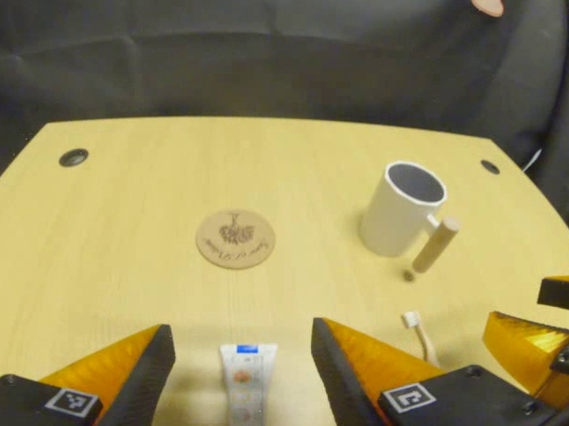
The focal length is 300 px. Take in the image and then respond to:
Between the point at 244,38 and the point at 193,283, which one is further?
the point at 244,38

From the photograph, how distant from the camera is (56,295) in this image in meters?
0.261

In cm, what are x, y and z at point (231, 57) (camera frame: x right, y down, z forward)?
(-11.7, -43.4, 63.0)

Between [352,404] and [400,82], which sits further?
[400,82]

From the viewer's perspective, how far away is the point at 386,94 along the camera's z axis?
0.746 meters

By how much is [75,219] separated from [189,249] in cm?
18.5

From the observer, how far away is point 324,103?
758 millimetres

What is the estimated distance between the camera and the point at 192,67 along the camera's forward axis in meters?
0.634

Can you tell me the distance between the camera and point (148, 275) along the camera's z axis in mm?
314

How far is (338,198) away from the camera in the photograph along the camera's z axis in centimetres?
46.8

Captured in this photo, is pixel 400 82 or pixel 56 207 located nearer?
pixel 56 207

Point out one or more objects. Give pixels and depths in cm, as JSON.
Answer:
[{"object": "cup", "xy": [401, 208], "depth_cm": 32.7}, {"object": "coaster", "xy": [237, 238], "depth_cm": 37.7}, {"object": "toothpaste", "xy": [246, 411], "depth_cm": 21.7}]

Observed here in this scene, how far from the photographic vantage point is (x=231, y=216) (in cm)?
40.1

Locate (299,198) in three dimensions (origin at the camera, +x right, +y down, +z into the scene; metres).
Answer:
(0.023, -0.025, 0.455)

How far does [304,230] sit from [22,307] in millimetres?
388

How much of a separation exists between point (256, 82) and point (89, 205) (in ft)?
1.753

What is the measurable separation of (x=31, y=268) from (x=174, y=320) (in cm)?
21.4

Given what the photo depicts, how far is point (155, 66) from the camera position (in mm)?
613
